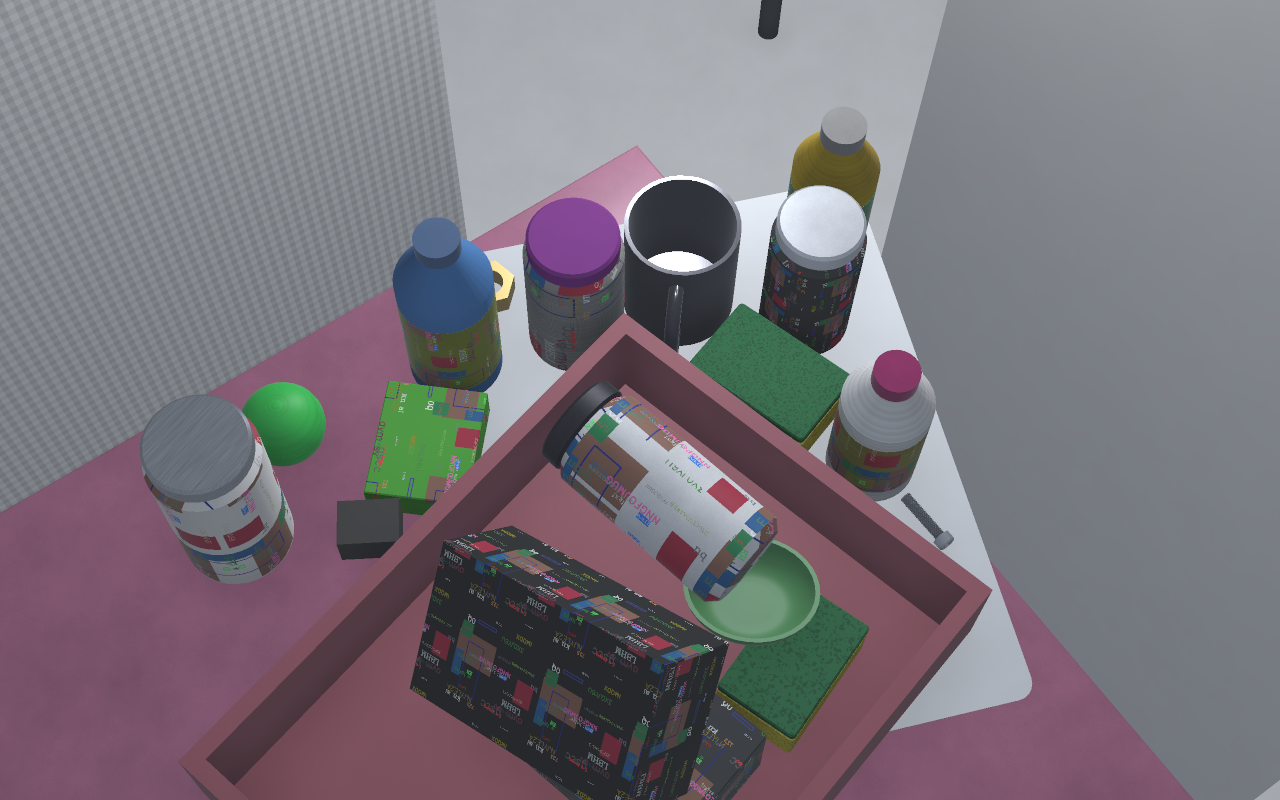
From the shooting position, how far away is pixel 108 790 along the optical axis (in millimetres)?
1098

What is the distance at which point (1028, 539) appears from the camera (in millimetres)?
1906

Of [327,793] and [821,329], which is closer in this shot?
[327,793]

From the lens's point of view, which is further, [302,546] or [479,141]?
[479,141]

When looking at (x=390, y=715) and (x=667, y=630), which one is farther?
(x=390, y=715)

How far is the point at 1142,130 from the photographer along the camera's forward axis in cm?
134.6

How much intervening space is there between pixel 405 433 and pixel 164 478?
19.1cm

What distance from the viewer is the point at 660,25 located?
2.42 meters

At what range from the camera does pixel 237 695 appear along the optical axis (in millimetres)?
1127

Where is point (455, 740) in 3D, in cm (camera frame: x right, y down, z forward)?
(-11.6, 21.5, 111.2)

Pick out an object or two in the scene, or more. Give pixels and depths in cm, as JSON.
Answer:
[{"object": "bowl", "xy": [763, 600], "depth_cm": 111.4}, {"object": "bottle", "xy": [881, 424], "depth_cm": 110.6}]

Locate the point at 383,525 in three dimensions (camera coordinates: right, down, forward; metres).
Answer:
(-0.168, 0.082, 1.152)

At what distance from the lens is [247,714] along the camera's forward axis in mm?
1044

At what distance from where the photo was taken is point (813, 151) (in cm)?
117.2

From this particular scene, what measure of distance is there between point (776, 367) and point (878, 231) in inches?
44.04

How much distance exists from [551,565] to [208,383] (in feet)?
3.11

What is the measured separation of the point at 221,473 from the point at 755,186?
1365 mm

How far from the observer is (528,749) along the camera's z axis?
98.3cm
